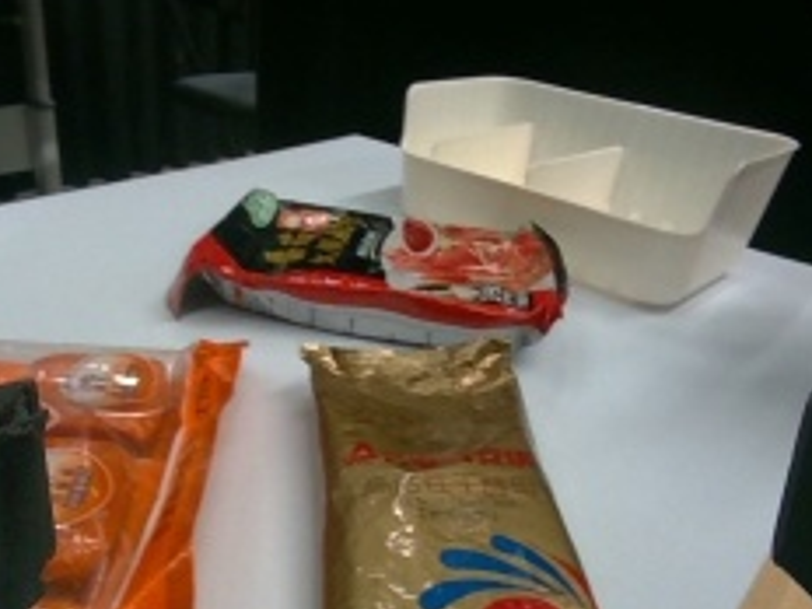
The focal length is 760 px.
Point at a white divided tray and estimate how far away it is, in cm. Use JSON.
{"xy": [645, 183], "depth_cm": 55.1}
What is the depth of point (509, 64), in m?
1.121
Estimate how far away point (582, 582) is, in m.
0.225
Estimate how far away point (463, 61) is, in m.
1.189
